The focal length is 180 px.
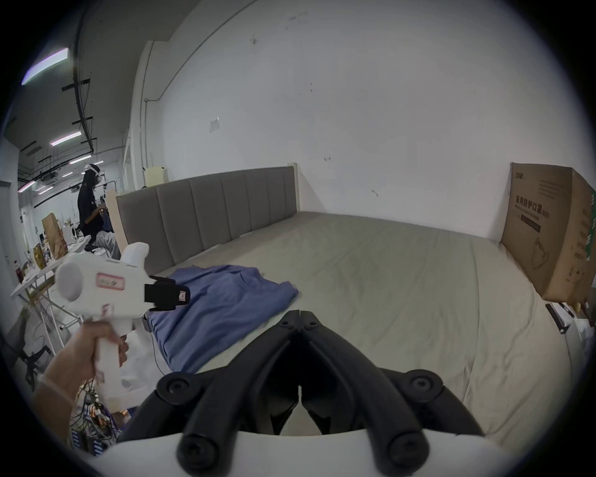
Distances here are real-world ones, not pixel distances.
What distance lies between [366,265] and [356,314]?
23.0cm

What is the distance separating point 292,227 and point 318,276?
1.687 feet

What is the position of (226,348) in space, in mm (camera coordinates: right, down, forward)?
(-145, 222, 294)

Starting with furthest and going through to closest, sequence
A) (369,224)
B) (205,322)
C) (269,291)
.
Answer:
(369,224) > (269,291) > (205,322)

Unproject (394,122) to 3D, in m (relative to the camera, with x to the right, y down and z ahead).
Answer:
(0.573, -0.690, 0.795)

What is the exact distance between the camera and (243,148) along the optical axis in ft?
4.982

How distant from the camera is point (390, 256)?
0.608m

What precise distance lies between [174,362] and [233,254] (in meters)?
0.502

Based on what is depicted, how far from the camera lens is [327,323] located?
35.5 centimetres

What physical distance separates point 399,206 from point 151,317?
127.7 cm

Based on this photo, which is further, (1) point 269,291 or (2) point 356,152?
(2) point 356,152

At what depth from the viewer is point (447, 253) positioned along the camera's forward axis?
57.1cm

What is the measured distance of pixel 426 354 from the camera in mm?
232

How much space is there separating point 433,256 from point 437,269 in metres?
0.106

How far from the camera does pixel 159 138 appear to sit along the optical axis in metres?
2.854

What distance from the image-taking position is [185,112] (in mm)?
1926

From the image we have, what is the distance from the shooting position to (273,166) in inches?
55.12

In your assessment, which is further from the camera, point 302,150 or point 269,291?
point 302,150

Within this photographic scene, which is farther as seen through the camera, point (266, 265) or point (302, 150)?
point (302, 150)

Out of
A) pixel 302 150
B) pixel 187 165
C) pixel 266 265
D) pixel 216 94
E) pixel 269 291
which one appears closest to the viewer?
pixel 269 291

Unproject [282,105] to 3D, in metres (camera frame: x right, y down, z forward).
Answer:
(-0.126, -1.062, 1.145)

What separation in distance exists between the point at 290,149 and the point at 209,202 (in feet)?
2.668

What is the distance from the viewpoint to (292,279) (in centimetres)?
52.2
